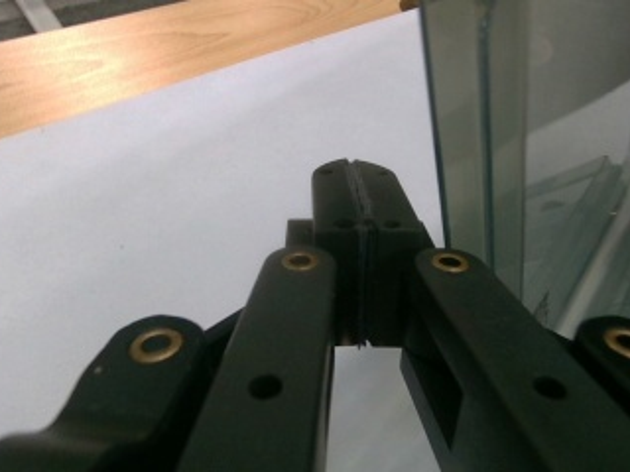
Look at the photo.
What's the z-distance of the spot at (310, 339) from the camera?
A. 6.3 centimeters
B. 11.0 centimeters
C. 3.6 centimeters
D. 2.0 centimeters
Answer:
A
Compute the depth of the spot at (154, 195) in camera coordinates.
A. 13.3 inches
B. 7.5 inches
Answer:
B
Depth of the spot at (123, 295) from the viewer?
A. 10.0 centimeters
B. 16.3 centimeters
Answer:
B
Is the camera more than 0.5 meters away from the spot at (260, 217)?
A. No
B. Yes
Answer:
A
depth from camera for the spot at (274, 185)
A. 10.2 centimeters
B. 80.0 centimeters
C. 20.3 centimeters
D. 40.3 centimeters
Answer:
C
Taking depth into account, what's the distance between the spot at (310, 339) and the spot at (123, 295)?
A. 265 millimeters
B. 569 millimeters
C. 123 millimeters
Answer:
C
